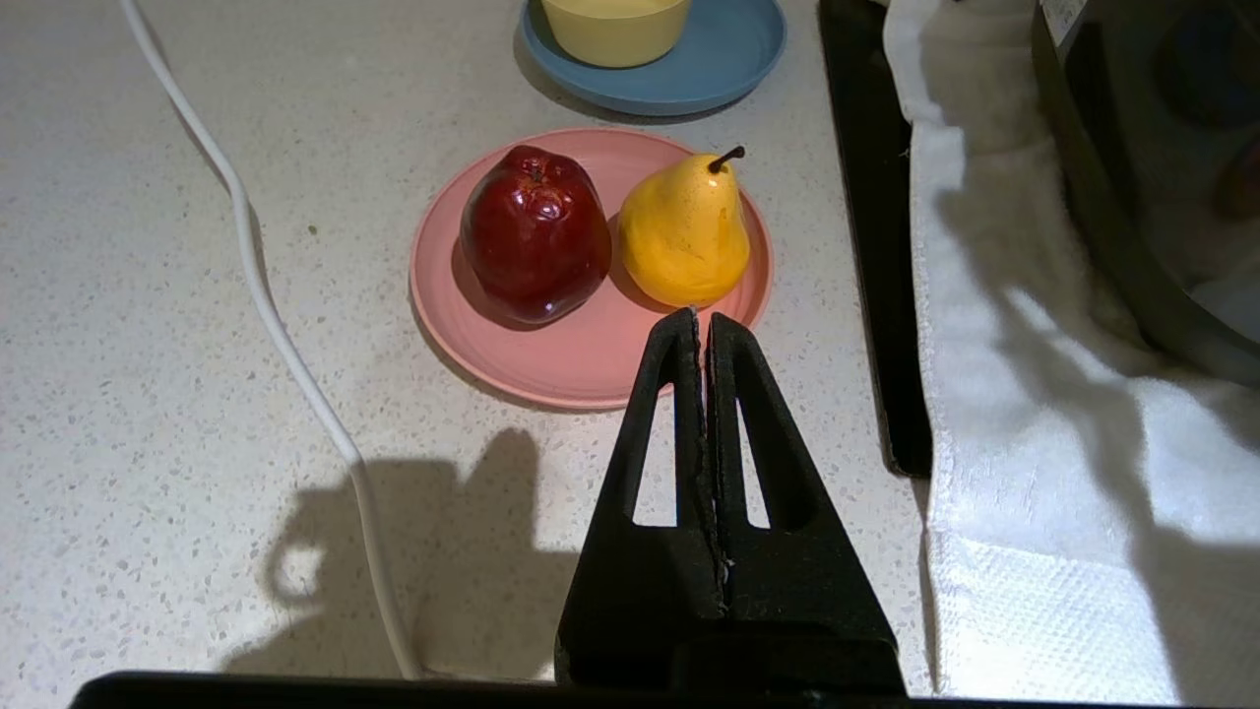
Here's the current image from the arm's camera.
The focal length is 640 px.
1. what is distance of the apple to the camera
Give it in centimetres.
30.0 centimetres
2. what is distance of the white towel to the camera
Give it in centimetres.
31.8 centimetres
3. what is distance of the pink plate to the camera
Give it in centimetres.
35.0 centimetres
4. what is distance of the pear to the camera
Give it in centimetres.
31.7 centimetres
5. how wide the apple is, in centimetres?
7.1 centimetres
